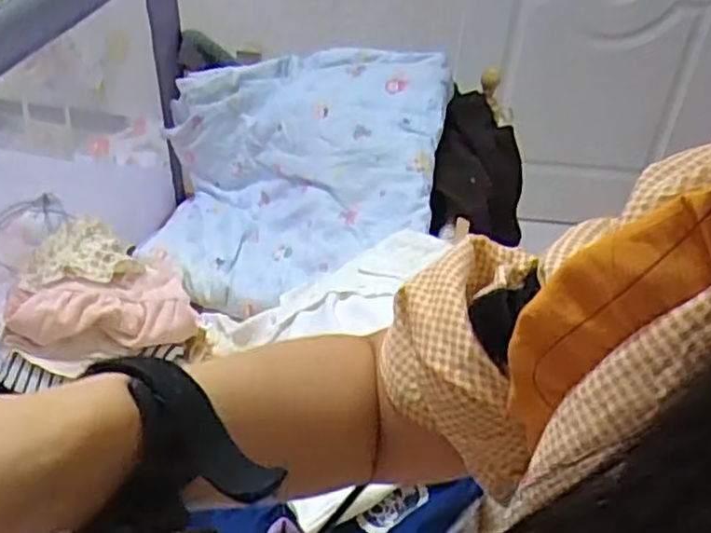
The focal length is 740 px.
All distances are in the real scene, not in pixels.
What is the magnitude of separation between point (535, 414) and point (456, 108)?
0.99 metres

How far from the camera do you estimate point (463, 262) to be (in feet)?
1.10

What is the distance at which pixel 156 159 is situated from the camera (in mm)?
2218

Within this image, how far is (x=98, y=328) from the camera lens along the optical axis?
1.01 metres

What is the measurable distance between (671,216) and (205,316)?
1.01 m

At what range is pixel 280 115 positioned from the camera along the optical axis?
1234 mm

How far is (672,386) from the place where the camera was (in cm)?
23.7

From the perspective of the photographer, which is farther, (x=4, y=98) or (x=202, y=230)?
(x=4, y=98)

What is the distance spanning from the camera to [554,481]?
0.26 m

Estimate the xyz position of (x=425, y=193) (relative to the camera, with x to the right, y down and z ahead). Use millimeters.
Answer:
(101, -107, 1085)

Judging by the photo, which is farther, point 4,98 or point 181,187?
point 4,98

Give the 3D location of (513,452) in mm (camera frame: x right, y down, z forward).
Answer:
(66, 78, 314)

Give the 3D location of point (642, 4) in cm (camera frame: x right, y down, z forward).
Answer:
(72.9, -66.8, 192.5)

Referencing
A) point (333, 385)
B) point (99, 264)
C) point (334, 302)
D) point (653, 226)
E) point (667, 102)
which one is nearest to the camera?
point (653, 226)

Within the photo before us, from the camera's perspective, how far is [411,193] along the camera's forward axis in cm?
108.5

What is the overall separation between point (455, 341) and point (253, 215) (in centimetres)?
100.8

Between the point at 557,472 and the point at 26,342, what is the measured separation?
2.928 feet

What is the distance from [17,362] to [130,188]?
1.898ft

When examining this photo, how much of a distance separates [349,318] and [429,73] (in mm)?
488

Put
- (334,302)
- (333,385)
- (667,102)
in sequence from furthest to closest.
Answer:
(667,102) → (334,302) → (333,385)

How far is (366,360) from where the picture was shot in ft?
1.18

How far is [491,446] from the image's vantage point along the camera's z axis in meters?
0.32

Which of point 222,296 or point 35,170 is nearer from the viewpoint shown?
point 222,296
